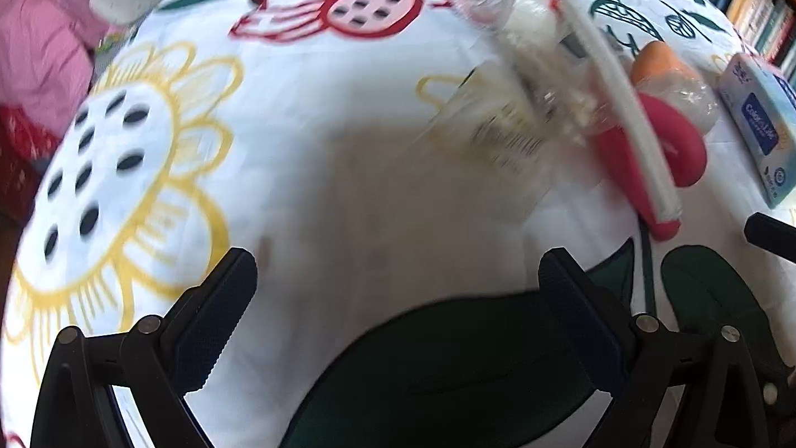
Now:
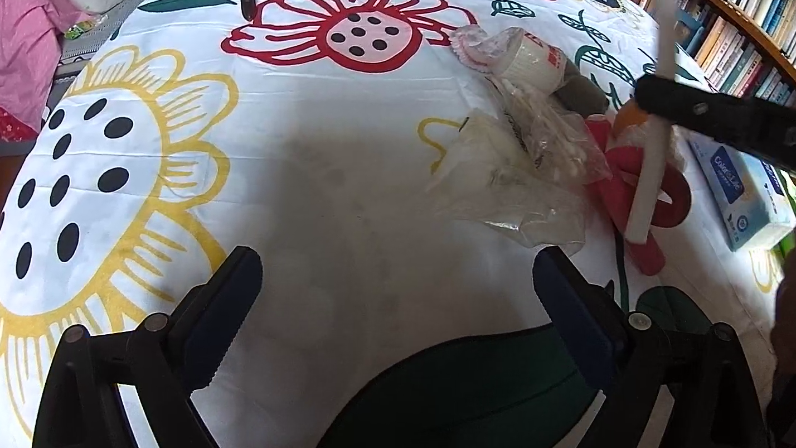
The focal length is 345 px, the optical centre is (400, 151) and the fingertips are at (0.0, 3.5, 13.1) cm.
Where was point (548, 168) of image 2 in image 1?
[559, 120]
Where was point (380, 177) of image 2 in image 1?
[376, 135]
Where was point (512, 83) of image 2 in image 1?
[516, 36]
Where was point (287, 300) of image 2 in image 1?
[279, 257]
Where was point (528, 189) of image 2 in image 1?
[533, 145]
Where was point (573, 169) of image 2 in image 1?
[582, 119]
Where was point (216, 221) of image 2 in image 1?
[218, 187]
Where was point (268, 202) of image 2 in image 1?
[267, 165]
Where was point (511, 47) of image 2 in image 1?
out of view
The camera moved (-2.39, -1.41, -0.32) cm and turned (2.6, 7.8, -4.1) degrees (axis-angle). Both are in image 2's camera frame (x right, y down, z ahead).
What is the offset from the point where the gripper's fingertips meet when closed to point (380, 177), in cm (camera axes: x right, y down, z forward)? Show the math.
Same point in image 1: (376, 135)
Lens distortion: small
With the camera's turn undone = (376, 135) rotated by (-2.6, -7.8, 4.1) degrees = (329, 147)
Disparity in x = 329 - 380 = -51 px
Pixels from centre = 329 - 400 = -71 px
Depth = (focal length × move right - pixels from centre × move ahead) / disparity = (345 × (-2.39) - (-71) × (-0.32)) / (-51) = (-824.55 - 22.72) / (-51) = -847.27 / (-51) = 16.6 cm
Right of the camera = (x - centre x) × depth / focal length = (380 - 400) × 16.6 / 345 = -1.0 cm
Down from the camera = (y - centre y) × depth / focal length = (177 - 151) × 16.6 / 345 = 1.3 cm
Offset = (right, down, depth) - fingertips = (-1.0, 1.3, 16.6) - (0.0, 3.5, 13.1) = (-1.0, -2.2, 3.5) cm
Between the fingers? no
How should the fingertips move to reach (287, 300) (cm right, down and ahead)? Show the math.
Same point in image 1: (279, 257)
Lens distortion: large, but it mostly cancels out here
With the camera's turn undone = (279, 257) rotated by (-2.6, -7.8, 4.1) degrees = (212, 270)
Disparity in x = 212 - 287 = -75 px
Pixels from centre = 212 - 400 = -188 px
Depth = (focal length × move right - pixels from centre × move ahead) / disparity = (345 × (-2.39) - (-188) × (-0.32)) / (-75) = (-824.55 - 60.16) / (-75) = -884.71 / (-75) = 11.8 cm
Right of the camera ≈ -4.3 cm
Down from the camera ≈ 5.7 cm
Offset = (right, down, depth) - fingertips = (-4.3, 5.7, 11.8) - (0.0, 3.5, 13.1) = (-4.3, 2.2, -1.3) cm
Between the fingers? no
